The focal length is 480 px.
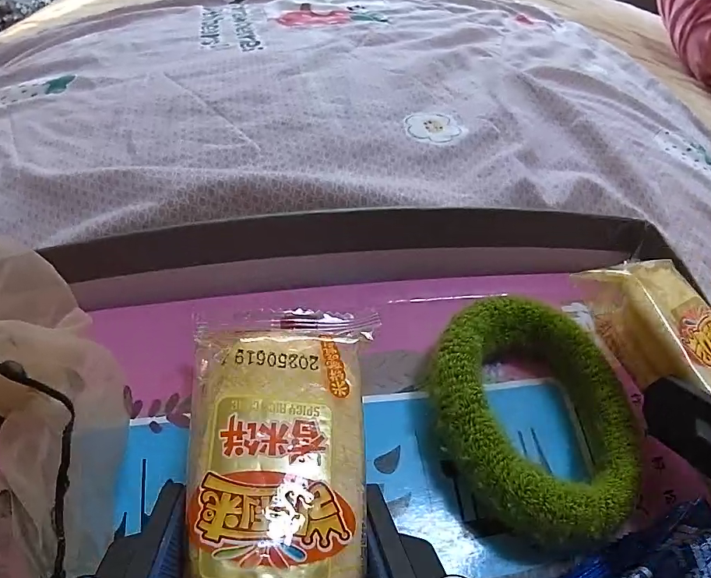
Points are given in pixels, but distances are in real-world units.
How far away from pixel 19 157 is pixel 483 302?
0.860ft

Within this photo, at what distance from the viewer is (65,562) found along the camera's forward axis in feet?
0.29

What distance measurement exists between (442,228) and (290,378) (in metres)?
0.09

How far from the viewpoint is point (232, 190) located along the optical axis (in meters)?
0.20

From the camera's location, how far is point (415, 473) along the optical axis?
0.434 feet

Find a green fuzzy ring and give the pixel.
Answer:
[533,416]

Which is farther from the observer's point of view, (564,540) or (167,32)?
(167,32)

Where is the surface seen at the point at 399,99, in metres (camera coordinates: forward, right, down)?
(0.278, 0.030, -0.116)

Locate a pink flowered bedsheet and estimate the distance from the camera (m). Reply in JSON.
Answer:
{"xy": [283, 104], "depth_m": 0.264}

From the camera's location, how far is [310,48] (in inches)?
13.46

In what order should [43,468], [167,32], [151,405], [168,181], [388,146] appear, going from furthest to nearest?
[167,32]
[388,146]
[168,181]
[151,405]
[43,468]

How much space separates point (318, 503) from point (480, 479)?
0.167 feet

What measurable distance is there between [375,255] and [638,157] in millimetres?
226

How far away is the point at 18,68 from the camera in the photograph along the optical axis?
0.35m

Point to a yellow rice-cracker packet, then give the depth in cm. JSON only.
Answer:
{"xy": [276, 486], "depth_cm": 9.2}

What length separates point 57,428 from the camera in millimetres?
96

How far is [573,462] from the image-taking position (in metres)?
0.14

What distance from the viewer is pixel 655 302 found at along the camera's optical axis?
12.8cm

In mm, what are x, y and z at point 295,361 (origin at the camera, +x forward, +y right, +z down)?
(113, -14, 17)
